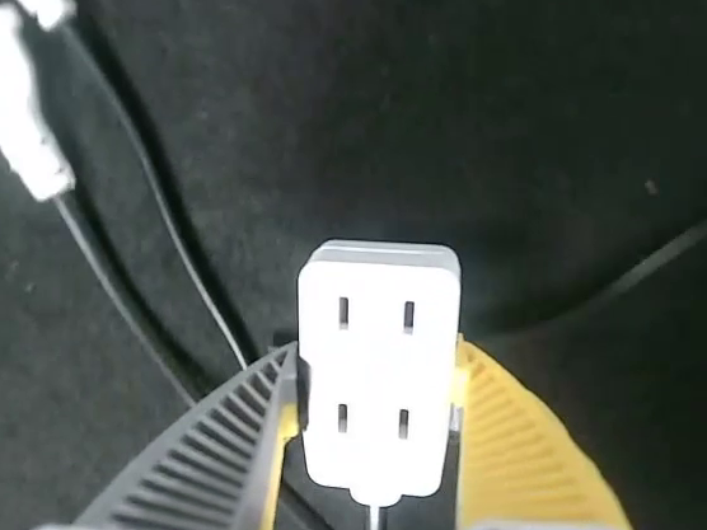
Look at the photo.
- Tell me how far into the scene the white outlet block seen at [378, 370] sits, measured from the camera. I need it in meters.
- About 0.111 m.
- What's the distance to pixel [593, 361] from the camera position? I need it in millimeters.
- About 147 mm.
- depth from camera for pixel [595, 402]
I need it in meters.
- About 0.151 m.
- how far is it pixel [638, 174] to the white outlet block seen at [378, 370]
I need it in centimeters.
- About 7.3 cm.
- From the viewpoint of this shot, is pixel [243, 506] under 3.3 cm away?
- No.
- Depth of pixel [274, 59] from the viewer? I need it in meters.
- About 0.121 m.
